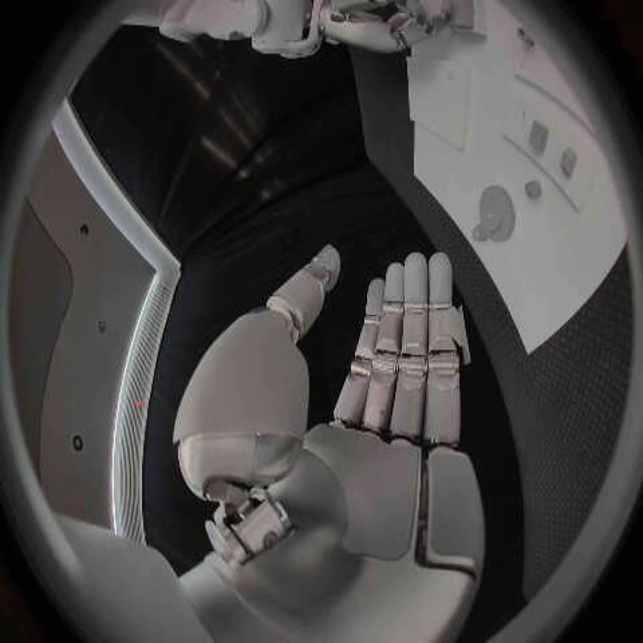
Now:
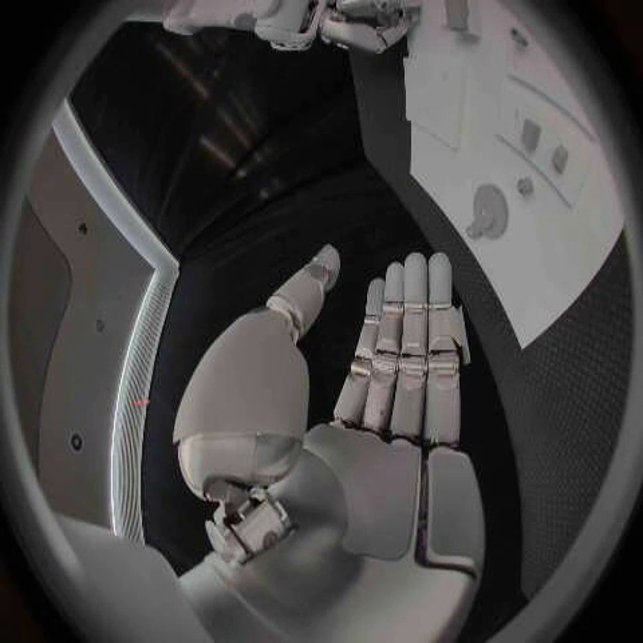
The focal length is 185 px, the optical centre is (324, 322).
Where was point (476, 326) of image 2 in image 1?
[480, 328]
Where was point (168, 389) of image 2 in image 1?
[169, 389]
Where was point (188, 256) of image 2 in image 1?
[189, 257]
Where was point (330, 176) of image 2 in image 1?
[331, 176]
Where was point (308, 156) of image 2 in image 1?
[309, 156]
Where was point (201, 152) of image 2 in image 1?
[202, 152]
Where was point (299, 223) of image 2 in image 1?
[300, 223]
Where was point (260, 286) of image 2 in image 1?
[260, 286]
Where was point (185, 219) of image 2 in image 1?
[186, 219]
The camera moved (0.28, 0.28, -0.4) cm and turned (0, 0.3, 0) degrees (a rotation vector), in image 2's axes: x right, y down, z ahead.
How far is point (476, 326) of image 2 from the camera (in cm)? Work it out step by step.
In image 1: (480, 328)
Lens distortion: too large to triangulate
Estimated depth ≈ 24.5 cm
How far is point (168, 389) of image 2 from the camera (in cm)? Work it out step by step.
In image 1: (169, 389)
Lens distortion: too large to triangulate
Estimated depth ≈ 111.4 cm
